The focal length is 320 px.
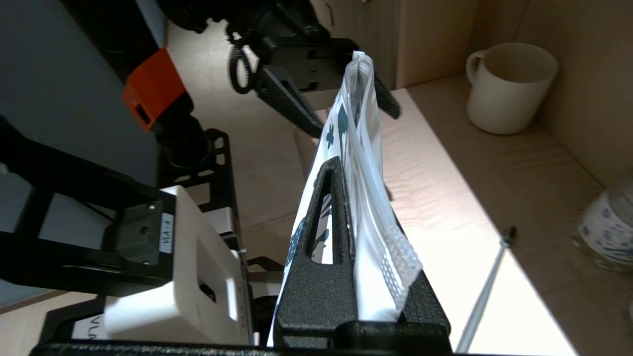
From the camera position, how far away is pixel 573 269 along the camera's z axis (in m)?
0.340

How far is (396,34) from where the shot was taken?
49.4 centimetres

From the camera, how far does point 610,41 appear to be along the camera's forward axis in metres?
0.344

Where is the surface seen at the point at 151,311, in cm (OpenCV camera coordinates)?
(-13.3, 11.0, 25.6)

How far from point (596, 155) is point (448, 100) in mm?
210

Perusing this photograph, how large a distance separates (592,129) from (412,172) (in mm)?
222

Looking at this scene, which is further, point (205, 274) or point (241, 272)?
point (241, 272)

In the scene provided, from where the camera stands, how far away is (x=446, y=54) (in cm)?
52.7

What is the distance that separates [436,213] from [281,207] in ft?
3.134

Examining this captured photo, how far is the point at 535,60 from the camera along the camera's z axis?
428 mm

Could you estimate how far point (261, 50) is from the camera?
265mm

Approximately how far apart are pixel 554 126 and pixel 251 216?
1.085 meters

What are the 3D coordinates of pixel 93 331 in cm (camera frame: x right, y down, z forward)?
(-30.7, 21.5, 43.8)

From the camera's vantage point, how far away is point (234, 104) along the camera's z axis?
1819 millimetres

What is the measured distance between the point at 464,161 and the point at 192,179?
1.622 feet

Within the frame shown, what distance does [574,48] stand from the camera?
38.5cm

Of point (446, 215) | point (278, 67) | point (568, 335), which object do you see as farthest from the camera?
point (446, 215)

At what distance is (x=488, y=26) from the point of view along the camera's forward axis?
0.492m

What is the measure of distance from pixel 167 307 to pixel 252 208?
1.093 metres

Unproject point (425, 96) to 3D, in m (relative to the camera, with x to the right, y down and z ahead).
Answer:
(0.185, -0.134, 0.537)

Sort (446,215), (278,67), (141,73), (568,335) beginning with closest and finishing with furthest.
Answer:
(278,67) → (568,335) → (446,215) → (141,73)

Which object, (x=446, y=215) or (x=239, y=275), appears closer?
(x=446, y=215)

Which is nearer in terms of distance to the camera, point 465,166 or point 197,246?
point 197,246
